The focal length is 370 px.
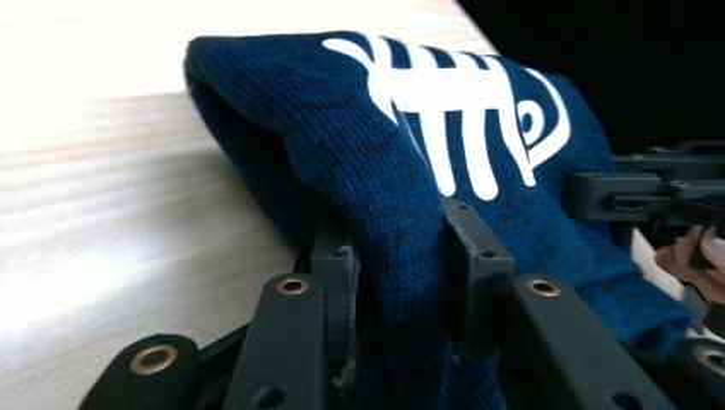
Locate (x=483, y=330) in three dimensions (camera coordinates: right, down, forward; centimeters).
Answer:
(2.5, 2.6, 7.7)

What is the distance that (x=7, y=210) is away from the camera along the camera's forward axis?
9.4 centimetres

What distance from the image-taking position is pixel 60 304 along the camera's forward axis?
0.296ft

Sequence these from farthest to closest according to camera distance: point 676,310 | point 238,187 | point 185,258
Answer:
1. point 676,310
2. point 238,187
3. point 185,258

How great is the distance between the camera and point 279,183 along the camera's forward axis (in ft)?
0.34

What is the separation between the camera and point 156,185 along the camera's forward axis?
0.12 meters

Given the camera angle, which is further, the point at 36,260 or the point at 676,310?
the point at 676,310

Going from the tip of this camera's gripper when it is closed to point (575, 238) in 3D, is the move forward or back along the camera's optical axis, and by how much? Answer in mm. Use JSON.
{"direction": "forward", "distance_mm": 46}

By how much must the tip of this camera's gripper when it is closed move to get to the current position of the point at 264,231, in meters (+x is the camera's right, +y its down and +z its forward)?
(-0.043, 0.002, 0.014)

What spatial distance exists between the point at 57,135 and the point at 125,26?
0.06m

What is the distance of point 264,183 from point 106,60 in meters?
0.08

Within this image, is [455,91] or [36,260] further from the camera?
[455,91]

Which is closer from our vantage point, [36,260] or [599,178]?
[36,260]

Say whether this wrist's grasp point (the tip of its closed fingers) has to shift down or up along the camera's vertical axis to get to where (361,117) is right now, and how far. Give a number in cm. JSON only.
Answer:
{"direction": "up", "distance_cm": 2.7}

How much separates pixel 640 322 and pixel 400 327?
0.14 m

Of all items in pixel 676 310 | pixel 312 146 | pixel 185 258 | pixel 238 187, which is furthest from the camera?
pixel 676 310

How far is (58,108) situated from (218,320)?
8.2 cm

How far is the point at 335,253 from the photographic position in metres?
0.07

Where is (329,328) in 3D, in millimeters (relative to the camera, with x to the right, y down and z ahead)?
(-7, 26, 77)

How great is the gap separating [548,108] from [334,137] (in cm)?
14.3

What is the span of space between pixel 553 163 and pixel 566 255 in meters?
0.06

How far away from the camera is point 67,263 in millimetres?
95

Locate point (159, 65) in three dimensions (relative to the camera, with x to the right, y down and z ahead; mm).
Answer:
(-77, -53, 140)

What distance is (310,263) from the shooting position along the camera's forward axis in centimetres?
8.2

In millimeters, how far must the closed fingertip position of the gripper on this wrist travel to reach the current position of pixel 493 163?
51

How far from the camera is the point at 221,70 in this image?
8.6 cm

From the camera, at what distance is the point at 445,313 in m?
0.08
